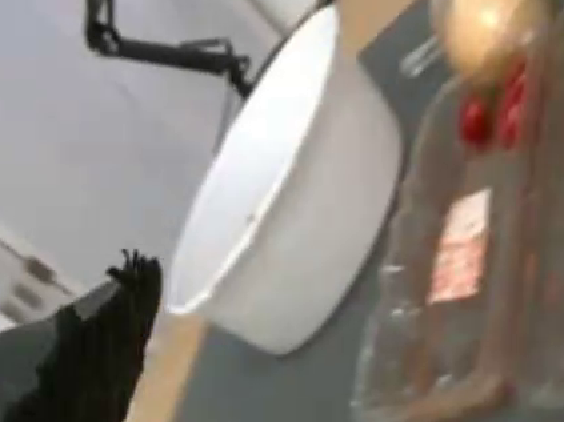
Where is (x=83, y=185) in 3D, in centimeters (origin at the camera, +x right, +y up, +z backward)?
(-36.8, 3.3, -130.4)

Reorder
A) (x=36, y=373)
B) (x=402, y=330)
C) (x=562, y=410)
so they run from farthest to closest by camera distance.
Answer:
1. (x=402, y=330)
2. (x=562, y=410)
3. (x=36, y=373)

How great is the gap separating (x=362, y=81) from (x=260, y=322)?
0.161 metres

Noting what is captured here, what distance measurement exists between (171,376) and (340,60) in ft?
1.321

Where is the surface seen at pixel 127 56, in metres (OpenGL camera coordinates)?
(-0.234, 0.179, -1.077)

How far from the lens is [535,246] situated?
1.064 feet

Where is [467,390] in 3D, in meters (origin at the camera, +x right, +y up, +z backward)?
(0.092, -0.067, -0.307)

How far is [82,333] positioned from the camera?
0.103 meters

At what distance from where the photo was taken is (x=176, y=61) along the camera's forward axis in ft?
3.437

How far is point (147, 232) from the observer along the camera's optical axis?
132.9 cm

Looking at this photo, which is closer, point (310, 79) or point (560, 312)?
point (560, 312)

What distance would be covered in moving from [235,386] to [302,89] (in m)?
0.217

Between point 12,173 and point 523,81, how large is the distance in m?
1.062

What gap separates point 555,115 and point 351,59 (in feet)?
0.625

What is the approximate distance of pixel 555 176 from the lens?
0.327 metres

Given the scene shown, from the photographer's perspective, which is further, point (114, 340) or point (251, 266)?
point (251, 266)

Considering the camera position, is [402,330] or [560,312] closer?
[560,312]

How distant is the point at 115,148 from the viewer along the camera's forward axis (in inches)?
53.62

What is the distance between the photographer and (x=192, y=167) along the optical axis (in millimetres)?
1444

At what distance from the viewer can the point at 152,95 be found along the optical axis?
4.744 feet

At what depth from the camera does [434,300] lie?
1.191 feet

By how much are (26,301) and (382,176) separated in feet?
2.676

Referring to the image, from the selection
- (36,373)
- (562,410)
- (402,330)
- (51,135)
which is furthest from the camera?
(51,135)
